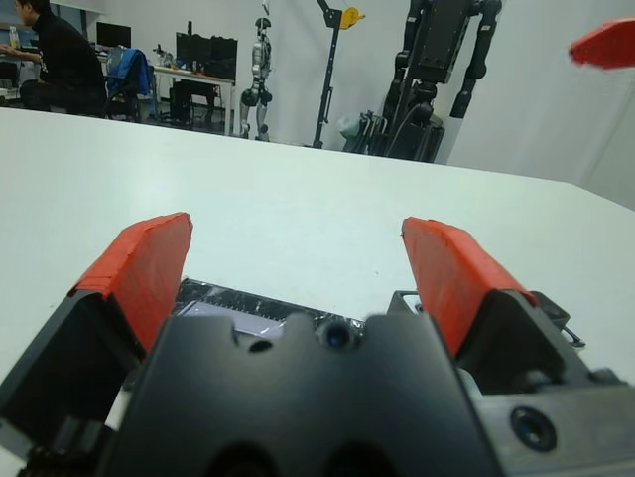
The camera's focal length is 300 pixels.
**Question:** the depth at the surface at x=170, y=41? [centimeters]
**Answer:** Approximately 285.1 centimeters

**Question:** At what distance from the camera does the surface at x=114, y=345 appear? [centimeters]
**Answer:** Approximately 8.0 centimeters

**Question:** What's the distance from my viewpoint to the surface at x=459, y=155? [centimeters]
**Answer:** Approximately 273.7 centimeters

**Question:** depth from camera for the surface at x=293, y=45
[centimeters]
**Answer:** Approximately 239.0 centimeters

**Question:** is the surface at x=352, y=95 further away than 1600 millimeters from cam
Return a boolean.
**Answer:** True

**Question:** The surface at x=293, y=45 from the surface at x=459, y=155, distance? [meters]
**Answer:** Approximately 1.744 meters

